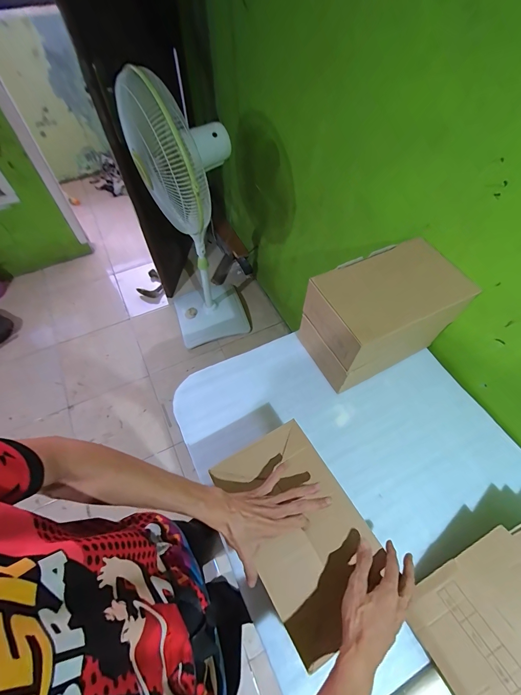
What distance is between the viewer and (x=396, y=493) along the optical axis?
672 millimetres

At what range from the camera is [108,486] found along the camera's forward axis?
404mm

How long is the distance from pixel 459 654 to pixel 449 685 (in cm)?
4.8

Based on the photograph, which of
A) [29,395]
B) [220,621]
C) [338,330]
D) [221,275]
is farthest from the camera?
[221,275]

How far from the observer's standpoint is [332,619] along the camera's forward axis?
1.527 ft

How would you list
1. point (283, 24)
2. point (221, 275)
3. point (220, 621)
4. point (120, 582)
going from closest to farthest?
point (120, 582), point (283, 24), point (220, 621), point (221, 275)

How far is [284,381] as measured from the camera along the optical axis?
792 mm

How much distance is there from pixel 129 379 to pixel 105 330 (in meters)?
0.428

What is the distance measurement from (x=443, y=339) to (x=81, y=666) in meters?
0.888

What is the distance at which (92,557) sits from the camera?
0.290 metres

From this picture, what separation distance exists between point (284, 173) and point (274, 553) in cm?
133.7

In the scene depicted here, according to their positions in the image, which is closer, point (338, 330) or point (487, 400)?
point (338, 330)

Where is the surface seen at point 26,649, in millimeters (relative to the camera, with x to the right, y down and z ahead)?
(-143, 185, 191)

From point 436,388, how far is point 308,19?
1.204 meters

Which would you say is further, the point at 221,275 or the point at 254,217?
the point at 221,275

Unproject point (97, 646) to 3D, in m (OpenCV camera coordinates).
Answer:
(-0.126, 0.231, 0.242)

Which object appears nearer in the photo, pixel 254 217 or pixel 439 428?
pixel 439 428

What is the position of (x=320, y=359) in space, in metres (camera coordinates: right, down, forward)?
(0.152, 0.029, 0.790)

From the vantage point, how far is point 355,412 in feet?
2.515

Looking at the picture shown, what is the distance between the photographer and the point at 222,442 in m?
0.724

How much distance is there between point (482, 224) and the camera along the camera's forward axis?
0.614 m

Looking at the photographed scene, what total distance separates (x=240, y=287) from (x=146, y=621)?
6.388ft

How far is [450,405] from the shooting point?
31.06 inches
